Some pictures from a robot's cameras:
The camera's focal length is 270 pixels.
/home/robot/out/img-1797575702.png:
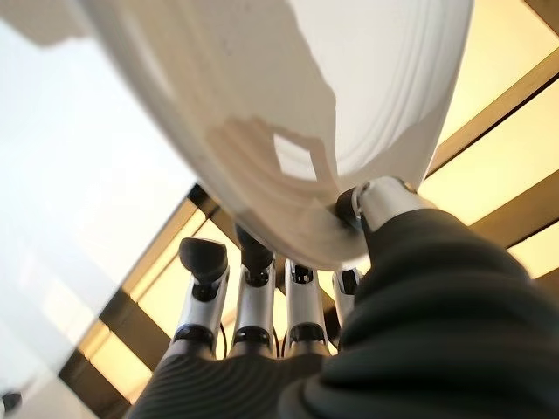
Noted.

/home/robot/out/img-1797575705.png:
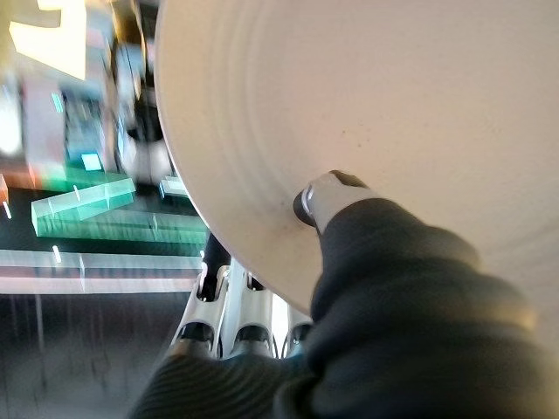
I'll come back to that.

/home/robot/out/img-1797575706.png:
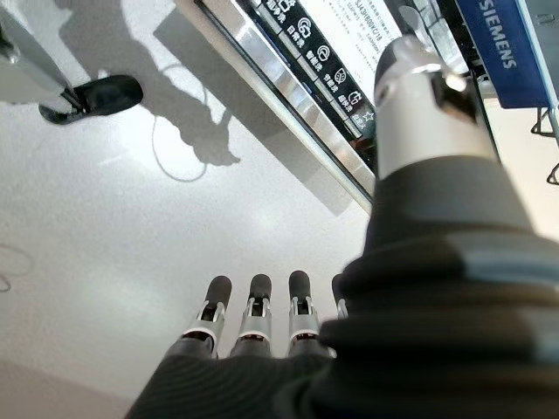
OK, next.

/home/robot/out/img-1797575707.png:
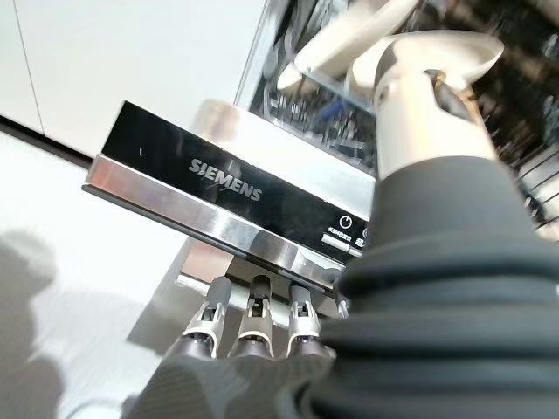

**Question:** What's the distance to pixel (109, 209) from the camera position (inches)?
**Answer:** 24.5 inches.

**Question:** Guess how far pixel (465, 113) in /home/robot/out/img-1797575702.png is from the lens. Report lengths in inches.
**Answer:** 13.9 inches.

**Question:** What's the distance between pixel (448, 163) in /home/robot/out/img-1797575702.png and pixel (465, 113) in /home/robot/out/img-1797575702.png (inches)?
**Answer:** 2.8 inches.

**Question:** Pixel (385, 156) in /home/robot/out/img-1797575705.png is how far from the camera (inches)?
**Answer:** 5.0 inches.

